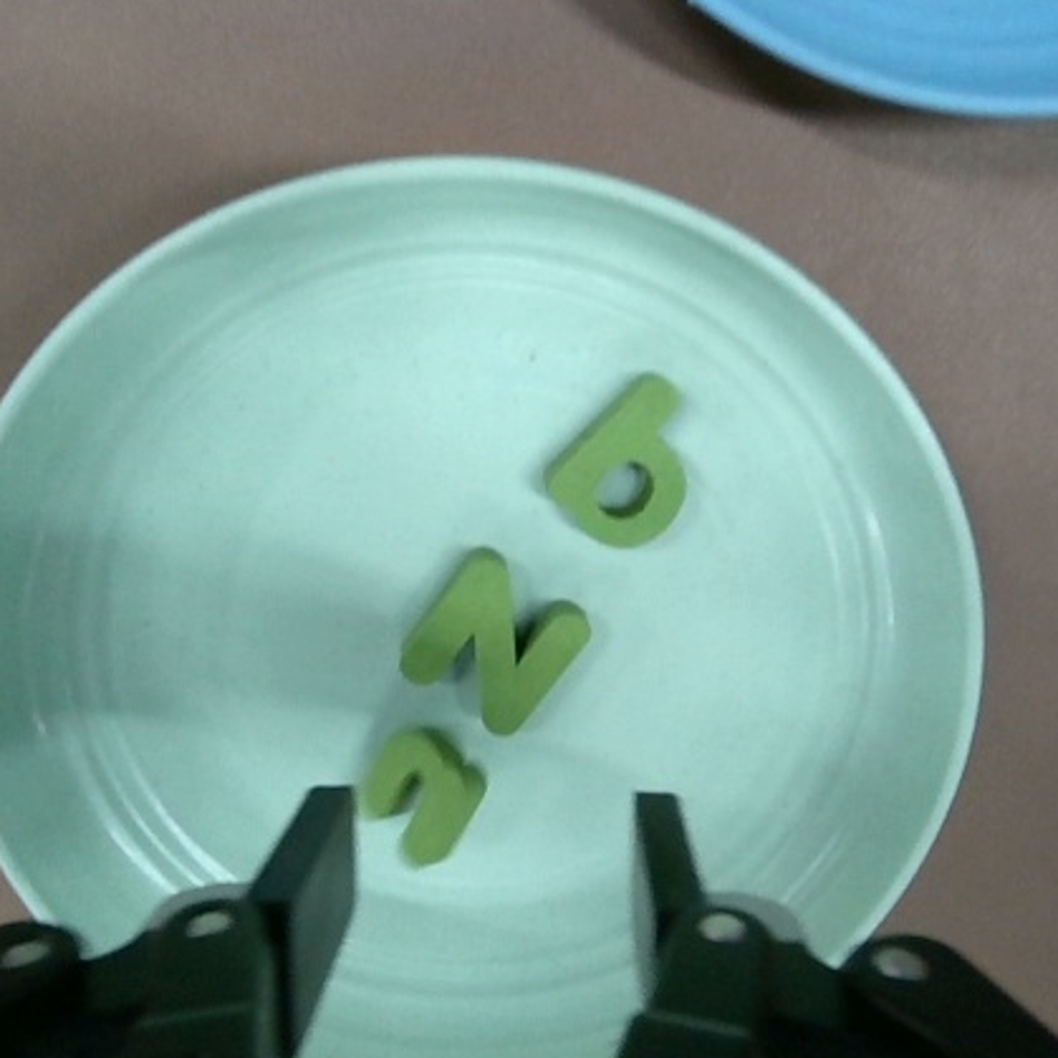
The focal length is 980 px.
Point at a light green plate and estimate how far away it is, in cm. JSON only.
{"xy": [324, 395], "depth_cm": 18.9}
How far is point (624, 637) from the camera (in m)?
0.206
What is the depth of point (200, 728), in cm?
20.4
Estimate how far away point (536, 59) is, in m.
0.179
